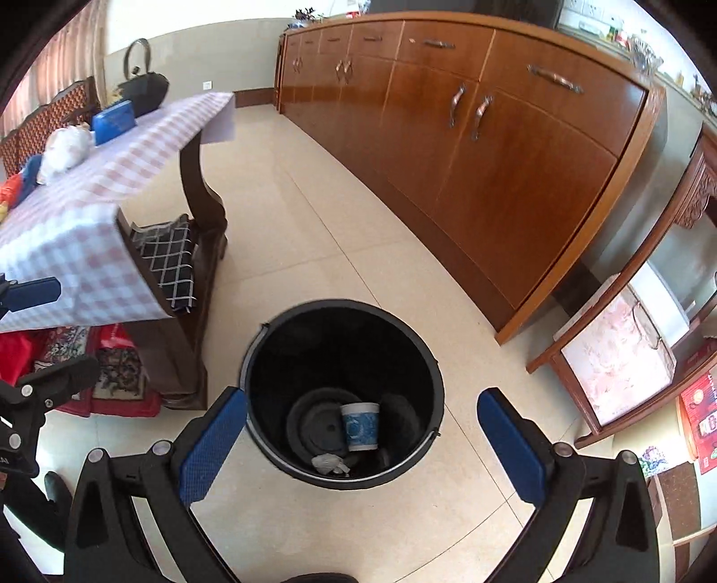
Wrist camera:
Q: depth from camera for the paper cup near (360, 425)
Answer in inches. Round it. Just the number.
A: 18
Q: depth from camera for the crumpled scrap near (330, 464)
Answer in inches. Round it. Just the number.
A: 16
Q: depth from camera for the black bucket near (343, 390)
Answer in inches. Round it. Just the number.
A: 21
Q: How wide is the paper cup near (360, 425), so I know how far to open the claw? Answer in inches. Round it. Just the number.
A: 2
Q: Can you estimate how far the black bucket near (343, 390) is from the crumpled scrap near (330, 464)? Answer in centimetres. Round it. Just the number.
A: 16
